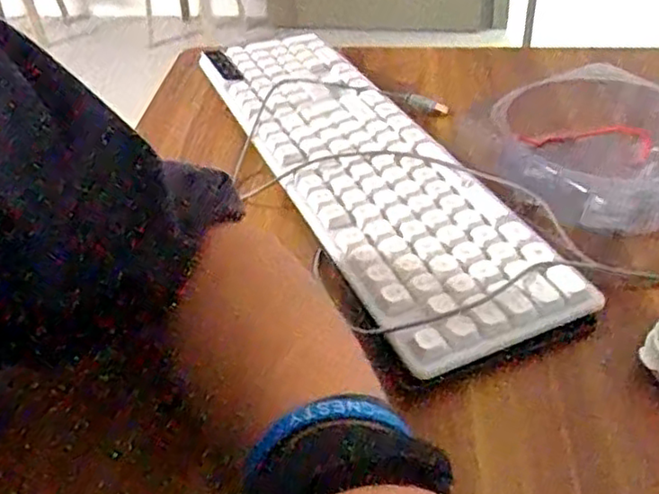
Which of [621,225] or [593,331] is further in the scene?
[621,225]

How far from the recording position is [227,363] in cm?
27.8

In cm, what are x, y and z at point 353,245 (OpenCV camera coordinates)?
(1.5, -0.1, 40.5)

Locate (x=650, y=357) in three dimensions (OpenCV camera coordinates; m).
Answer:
(0.169, 0.059, 0.342)

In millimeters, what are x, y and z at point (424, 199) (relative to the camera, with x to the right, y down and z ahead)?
(63, -31, 441)

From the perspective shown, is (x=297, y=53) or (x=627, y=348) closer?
(x=627, y=348)

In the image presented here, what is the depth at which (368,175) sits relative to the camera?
465mm

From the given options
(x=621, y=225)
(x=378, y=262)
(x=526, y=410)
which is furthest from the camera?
(x=621, y=225)

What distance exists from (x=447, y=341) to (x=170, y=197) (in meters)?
0.16

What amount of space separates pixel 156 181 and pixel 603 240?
0.989 feet

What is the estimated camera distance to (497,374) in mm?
349

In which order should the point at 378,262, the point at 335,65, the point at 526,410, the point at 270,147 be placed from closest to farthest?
the point at 526,410, the point at 378,262, the point at 270,147, the point at 335,65

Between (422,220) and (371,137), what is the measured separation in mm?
111

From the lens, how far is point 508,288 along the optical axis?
0.37 meters

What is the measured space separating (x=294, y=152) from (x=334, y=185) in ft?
0.18

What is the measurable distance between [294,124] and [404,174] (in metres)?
0.11

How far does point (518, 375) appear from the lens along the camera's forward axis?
34.8 cm

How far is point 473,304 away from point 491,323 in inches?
0.57

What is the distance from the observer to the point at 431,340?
34.5 cm

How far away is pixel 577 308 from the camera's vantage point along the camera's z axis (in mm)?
365

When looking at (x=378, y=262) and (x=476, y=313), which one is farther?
(x=378, y=262)

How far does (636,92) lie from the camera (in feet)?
1.60

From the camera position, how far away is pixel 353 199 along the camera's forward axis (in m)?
0.44
